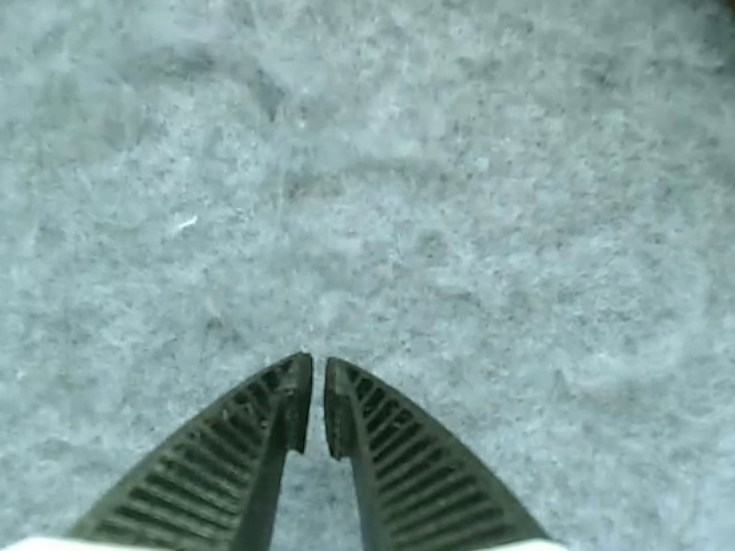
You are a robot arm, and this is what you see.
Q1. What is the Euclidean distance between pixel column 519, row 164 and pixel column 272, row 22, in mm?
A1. 71

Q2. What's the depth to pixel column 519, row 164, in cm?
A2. 14.1

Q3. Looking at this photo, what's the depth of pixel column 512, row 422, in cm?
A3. 13.4

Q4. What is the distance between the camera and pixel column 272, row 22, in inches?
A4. 5.9

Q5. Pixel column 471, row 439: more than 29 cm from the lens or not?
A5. No.

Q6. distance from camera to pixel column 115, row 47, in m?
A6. 0.151

